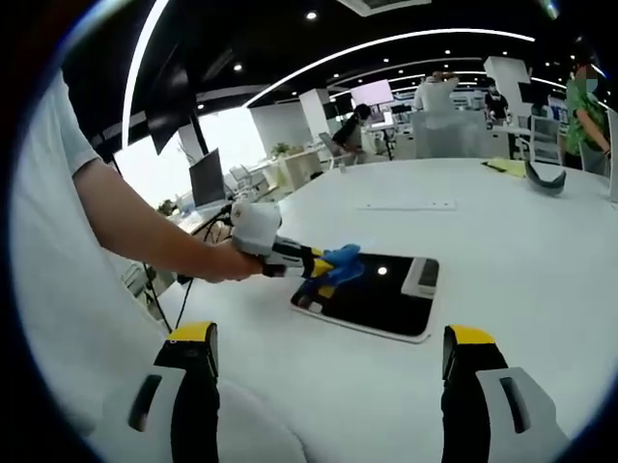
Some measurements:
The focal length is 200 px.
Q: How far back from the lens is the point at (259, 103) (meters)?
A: 4.756 meters
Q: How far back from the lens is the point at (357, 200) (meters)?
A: 0.669 meters
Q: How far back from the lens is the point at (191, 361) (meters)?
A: 0.062 meters
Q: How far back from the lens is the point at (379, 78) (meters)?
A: 4.730 meters
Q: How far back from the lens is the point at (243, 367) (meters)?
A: 0.241 meters
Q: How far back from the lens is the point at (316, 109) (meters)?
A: 4.961 meters
